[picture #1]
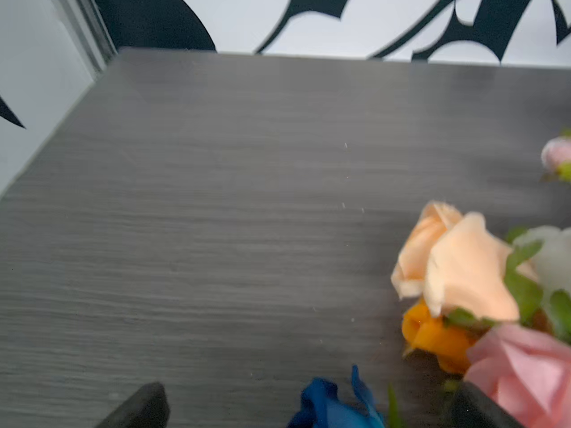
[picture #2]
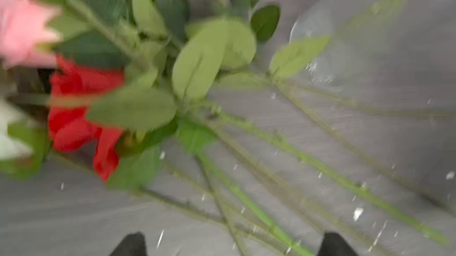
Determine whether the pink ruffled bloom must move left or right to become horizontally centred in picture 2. right
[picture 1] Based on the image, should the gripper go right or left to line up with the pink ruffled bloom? right
